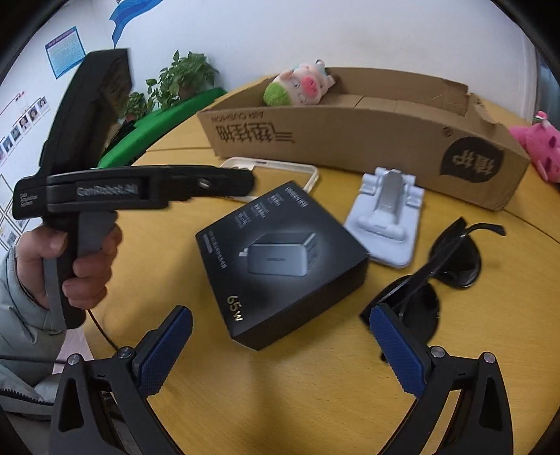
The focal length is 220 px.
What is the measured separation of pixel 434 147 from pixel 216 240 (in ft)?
0.678

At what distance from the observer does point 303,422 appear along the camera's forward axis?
10.6 cm

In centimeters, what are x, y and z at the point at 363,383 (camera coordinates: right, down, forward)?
(5.5, 9.3, 11.3)

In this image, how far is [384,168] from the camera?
0.643 ft

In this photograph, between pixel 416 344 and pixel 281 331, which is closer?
pixel 416 344

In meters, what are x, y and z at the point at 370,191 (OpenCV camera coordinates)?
(0.089, -0.051, 0.193)

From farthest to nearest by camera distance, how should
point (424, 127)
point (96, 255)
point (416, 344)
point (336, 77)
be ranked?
point (336, 77) → point (424, 127) → point (96, 255) → point (416, 344)

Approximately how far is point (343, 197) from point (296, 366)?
16.7 cm

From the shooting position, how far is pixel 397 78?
1.037ft

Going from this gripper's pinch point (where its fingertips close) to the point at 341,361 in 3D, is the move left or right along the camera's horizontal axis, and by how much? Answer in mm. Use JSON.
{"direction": "right", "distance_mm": 41}

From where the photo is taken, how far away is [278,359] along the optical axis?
13.8 centimetres

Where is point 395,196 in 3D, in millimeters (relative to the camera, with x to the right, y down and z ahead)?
(104, -43, 171)

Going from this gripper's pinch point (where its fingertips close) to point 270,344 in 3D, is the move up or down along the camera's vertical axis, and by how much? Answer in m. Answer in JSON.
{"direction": "down", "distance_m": 0.038}

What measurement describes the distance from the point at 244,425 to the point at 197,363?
0.209 ft

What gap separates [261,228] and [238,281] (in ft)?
0.142

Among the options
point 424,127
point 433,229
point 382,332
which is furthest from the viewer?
point 433,229

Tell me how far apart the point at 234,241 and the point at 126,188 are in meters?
0.088

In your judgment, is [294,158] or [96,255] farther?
[294,158]

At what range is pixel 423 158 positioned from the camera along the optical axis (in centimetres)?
15.8

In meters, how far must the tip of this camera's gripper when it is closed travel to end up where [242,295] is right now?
0.024

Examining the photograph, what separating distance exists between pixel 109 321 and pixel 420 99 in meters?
0.681

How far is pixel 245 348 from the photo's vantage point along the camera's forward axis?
14.8cm

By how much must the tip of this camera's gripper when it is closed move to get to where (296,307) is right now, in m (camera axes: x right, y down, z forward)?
(0.009, 0.001, -0.008)

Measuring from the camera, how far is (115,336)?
0.583 ft

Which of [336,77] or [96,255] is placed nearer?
[96,255]

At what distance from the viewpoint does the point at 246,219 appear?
0.543 feet

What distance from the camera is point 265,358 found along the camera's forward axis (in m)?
0.140
